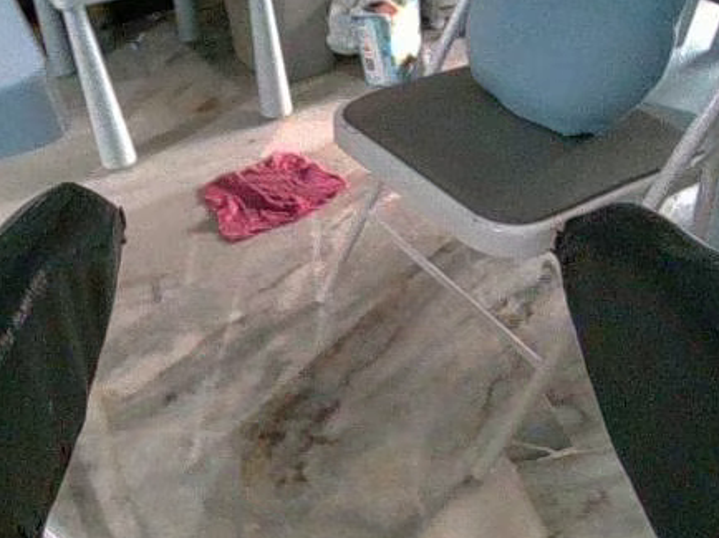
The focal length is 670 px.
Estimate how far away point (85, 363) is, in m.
0.09
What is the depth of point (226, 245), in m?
1.31
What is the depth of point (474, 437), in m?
0.94
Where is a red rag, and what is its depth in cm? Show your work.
Pixel: (270, 191)
Edges: (212, 217), (327, 170)
Size in pixels = sqrt((327 - 212)**2 + (217 - 170)**2) = 124 px
Actual size ~ 27.4 cm
Depth = focal length * actual size / size in pixels = 670 * 27.4 / 124 = 148.0 cm
